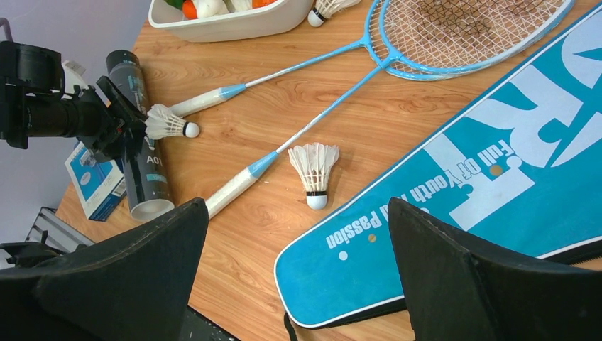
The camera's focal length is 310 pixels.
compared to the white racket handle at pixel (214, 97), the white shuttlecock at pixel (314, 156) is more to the right in this shot.
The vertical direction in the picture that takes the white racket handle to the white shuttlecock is down.
